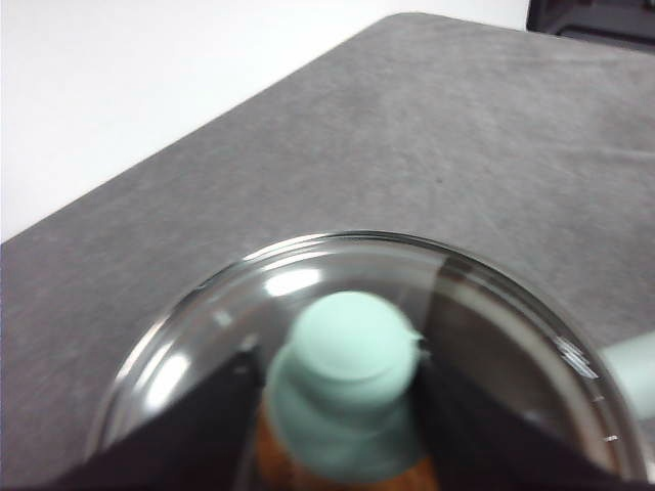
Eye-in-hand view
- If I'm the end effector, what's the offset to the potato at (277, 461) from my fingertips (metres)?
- 0.015 meters left, 0.024 meters down and 0.020 meters back in the gripper frame.
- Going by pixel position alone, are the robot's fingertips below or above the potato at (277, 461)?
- In the picture, the robot's fingertips are above the potato at (277, 461).
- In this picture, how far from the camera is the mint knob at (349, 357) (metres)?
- Estimated at 0.102 meters.
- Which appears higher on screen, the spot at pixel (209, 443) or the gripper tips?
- The gripper tips are higher in the image.
